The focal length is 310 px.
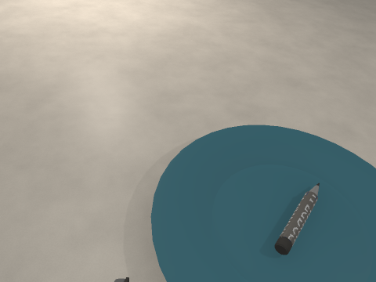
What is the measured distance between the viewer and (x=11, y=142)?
1.044ft

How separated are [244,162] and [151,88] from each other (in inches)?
6.71

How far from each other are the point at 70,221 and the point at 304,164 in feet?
0.758

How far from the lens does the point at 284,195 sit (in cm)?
29.1

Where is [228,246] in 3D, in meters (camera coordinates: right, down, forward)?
(0.033, 0.085, 0.248)

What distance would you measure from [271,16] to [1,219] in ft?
2.052

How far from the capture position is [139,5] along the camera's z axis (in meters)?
0.635

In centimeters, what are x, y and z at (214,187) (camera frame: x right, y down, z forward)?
(2.6, 4.4, 29.0)

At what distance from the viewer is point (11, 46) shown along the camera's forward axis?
18.15 inches

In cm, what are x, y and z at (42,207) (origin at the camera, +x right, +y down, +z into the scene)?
(-12.2, 5.6, 26.6)

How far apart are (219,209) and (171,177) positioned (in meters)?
0.051

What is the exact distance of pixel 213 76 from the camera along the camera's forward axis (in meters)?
0.452

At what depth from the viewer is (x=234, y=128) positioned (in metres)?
0.343

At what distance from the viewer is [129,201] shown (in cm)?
27.7

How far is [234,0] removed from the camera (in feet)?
2.359

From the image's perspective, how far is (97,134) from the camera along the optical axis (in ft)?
1.111
